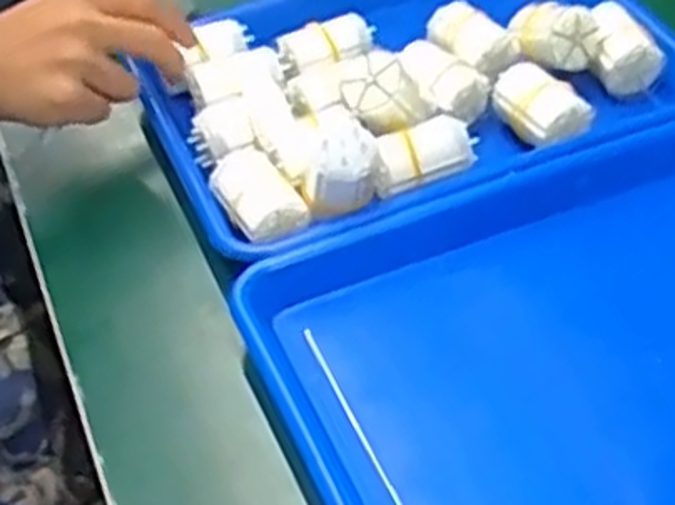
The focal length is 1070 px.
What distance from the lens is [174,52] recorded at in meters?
0.71

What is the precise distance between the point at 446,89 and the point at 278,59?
0.11m

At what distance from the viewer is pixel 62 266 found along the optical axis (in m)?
0.66

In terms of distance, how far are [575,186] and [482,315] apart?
10.5cm

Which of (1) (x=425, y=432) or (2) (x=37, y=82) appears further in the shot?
(2) (x=37, y=82)

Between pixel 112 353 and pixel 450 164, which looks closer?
pixel 112 353

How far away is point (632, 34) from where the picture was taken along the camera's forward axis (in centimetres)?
70.3

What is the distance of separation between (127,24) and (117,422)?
25.9cm

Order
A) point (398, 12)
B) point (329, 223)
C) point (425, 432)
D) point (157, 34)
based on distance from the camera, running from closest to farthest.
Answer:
1. point (425, 432)
2. point (329, 223)
3. point (157, 34)
4. point (398, 12)

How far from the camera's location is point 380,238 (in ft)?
2.02

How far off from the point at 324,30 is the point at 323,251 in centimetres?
19.8

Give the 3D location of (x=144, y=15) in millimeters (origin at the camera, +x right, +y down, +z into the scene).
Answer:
(-119, -145, 688)

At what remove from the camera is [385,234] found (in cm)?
61.6

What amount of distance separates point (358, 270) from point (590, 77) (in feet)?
0.71

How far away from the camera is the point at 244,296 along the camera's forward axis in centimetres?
57.9

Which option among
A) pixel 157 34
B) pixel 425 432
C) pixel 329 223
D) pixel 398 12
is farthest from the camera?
pixel 398 12

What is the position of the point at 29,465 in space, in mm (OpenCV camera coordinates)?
(-232, 160, 797)

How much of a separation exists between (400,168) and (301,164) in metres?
0.06

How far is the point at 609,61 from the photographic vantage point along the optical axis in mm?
700

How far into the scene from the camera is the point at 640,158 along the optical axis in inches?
25.45

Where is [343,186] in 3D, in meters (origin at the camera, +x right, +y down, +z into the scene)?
(0.003, -0.036, 0.608)

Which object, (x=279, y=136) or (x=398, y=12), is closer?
(x=279, y=136)

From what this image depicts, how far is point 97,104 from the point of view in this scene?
677mm
